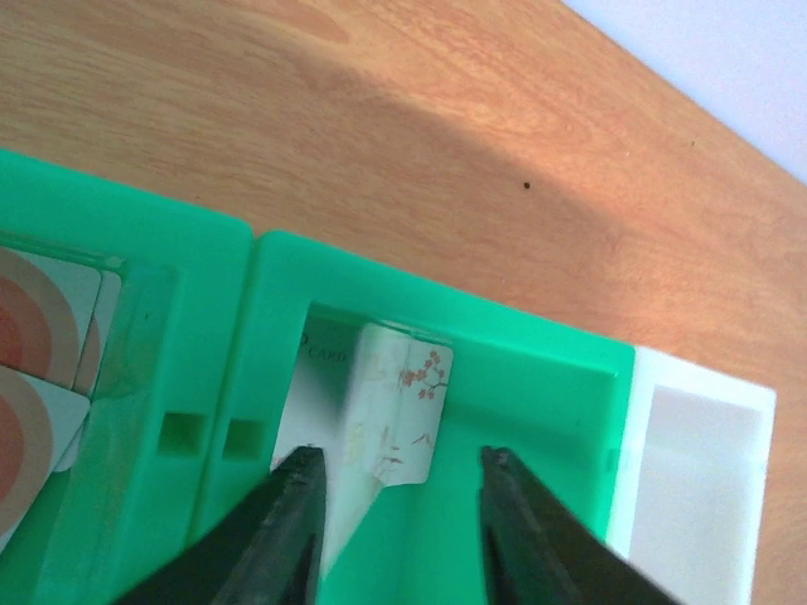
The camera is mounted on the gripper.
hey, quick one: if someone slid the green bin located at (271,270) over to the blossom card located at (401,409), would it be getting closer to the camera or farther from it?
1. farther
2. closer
1
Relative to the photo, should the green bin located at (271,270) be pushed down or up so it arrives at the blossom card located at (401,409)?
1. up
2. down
2
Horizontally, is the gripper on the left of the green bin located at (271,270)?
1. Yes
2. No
2
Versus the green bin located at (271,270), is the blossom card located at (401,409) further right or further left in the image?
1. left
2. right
2
